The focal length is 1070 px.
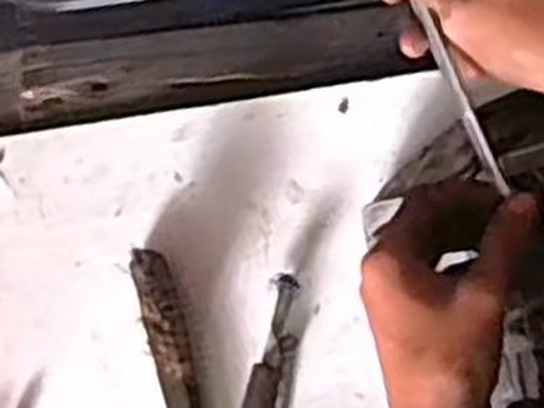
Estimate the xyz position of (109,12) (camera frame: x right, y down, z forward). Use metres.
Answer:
(-0.124, -0.147, 0.837)

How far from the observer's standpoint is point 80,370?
0.810m

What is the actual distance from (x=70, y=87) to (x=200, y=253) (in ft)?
0.608

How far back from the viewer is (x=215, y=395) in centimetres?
77.6

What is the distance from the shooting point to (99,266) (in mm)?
820

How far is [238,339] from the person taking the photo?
2.584 feet

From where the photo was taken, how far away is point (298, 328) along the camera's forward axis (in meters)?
0.794

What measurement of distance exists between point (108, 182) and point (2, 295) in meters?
0.117

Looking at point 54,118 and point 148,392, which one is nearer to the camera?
point 148,392

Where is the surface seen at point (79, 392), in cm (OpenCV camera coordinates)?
(-14.3, 14.1, 80.7)

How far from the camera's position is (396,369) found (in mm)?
469

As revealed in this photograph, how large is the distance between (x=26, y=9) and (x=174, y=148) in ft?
0.496

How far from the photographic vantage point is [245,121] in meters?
0.861

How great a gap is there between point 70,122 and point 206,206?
0.147 m

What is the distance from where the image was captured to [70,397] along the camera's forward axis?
808 mm

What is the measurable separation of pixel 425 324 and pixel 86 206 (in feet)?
1.441

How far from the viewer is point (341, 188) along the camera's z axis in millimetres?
822

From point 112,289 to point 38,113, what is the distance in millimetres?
168

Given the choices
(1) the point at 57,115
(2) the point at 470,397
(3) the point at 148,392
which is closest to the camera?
(2) the point at 470,397

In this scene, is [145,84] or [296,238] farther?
[145,84]

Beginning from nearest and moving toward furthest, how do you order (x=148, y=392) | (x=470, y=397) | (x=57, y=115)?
(x=470, y=397) < (x=148, y=392) < (x=57, y=115)

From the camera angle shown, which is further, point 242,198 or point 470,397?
point 242,198

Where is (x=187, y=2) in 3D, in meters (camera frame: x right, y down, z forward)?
(-0.065, -0.158, 0.850)
